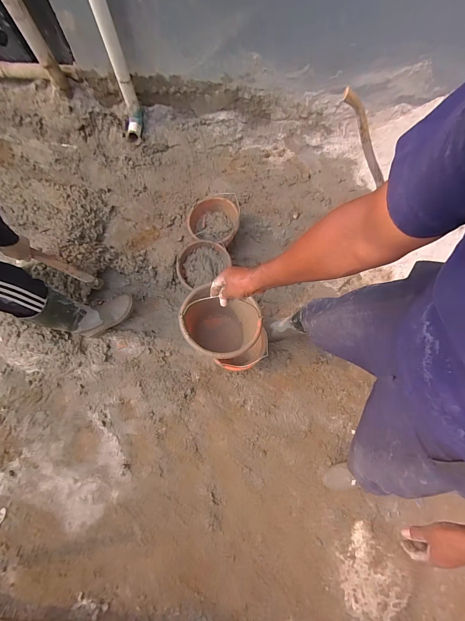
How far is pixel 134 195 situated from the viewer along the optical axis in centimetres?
173.6

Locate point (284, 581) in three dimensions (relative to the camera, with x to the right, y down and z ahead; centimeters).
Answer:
(20.9, 108.5, 106.5)

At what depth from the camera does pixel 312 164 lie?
5.616 ft

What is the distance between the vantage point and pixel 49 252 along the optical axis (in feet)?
4.90

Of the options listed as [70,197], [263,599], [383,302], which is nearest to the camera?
[383,302]

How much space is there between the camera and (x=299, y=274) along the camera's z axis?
1.703 ft

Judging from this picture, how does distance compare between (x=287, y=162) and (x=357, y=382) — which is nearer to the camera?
(x=357, y=382)

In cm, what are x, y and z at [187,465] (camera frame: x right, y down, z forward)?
(-19.4, 67.4, 121.7)

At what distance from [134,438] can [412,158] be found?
136.1cm

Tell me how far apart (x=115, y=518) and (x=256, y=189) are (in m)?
1.75

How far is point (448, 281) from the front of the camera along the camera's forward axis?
0.29 metres

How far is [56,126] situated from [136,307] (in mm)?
1174

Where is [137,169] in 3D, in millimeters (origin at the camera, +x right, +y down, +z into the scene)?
(-530, -781, 1765)

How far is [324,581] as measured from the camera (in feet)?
3.45

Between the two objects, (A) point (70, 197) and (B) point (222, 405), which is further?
(A) point (70, 197)

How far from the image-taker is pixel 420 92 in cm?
151.0

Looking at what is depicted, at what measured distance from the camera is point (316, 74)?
4.864ft

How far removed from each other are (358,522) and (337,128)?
1945 millimetres

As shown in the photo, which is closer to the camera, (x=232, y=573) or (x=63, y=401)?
(x=232, y=573)

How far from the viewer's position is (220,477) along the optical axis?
3.926 ft

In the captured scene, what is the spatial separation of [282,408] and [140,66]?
1.75 m

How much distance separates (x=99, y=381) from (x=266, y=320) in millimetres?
826

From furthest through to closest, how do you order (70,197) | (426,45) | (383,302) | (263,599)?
(70,197)
(426,45)
(263,599)
(383,302)
